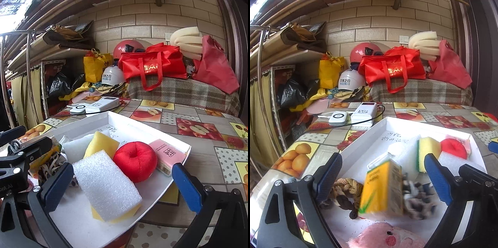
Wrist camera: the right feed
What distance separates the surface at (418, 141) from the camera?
19.0 centimetres.
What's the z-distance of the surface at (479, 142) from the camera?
24.7 centimetres.
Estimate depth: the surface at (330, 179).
8.0 centimetres.
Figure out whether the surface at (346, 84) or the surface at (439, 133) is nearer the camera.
The surface at (439, 133).
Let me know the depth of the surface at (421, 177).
16.9 centimetres.
